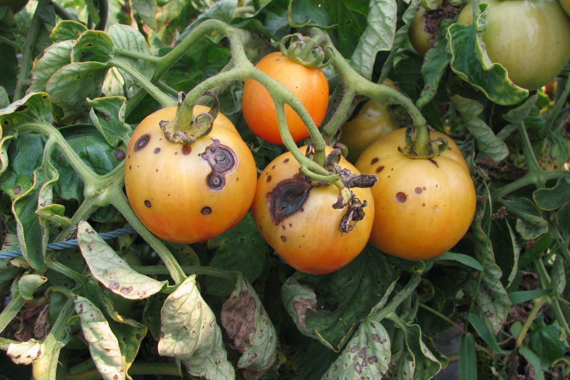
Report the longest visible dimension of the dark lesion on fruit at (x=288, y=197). 2.8 cm.
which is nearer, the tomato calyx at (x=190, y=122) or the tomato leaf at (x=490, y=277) The tomato calyx.
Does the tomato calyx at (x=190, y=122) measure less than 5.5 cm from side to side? Yep.
